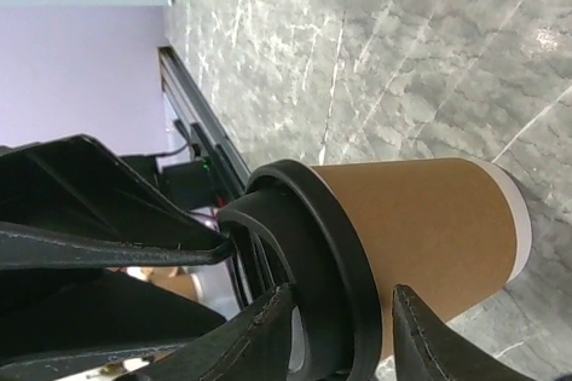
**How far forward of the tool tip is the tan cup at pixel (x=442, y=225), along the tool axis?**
2.8cm

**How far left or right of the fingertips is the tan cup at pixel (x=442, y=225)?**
3.4cm right

